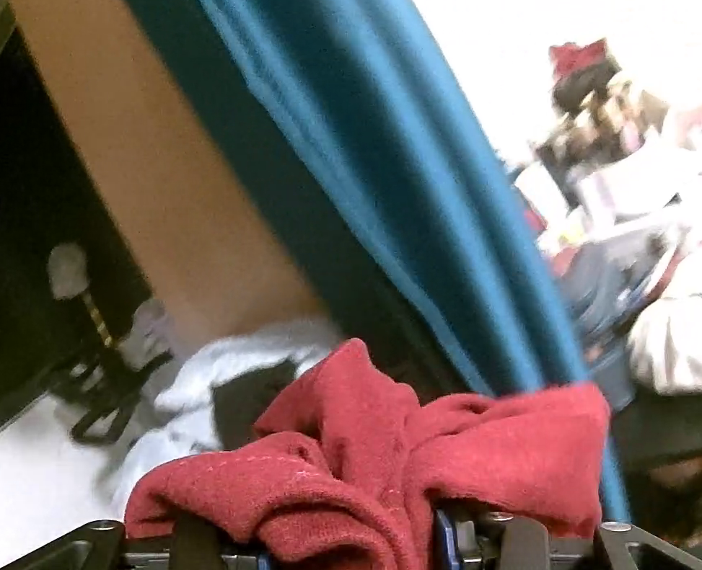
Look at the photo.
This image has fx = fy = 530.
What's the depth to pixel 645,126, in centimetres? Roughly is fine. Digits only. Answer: 73
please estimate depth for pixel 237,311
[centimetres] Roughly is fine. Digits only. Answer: 59
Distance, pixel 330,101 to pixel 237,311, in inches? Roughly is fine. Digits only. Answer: 11
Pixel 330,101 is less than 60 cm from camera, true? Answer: Yes.
